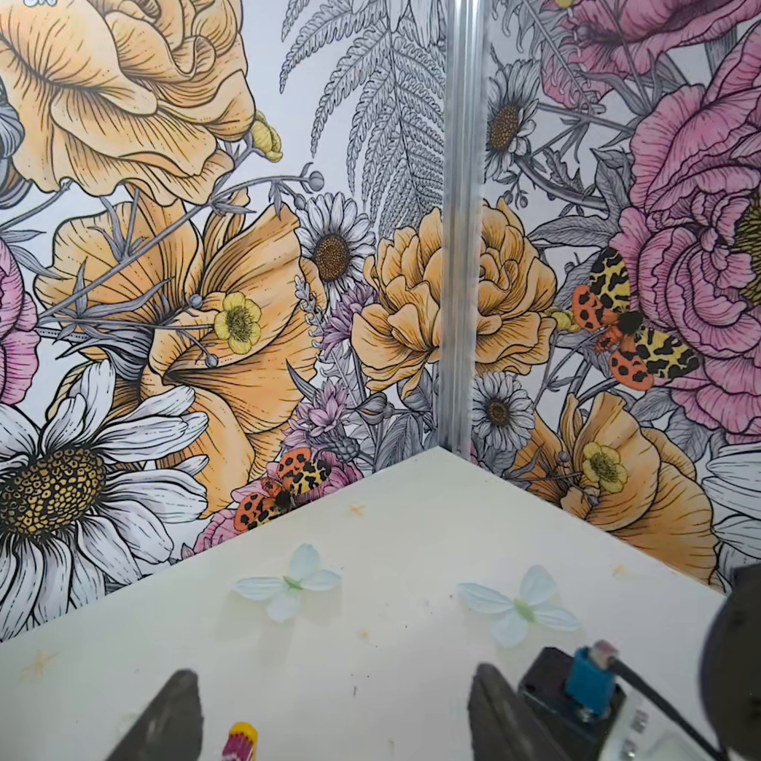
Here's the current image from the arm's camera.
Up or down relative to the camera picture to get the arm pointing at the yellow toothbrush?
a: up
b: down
b
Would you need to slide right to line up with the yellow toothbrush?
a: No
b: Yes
a
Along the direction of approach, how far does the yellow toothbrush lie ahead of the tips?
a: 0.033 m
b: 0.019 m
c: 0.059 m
c
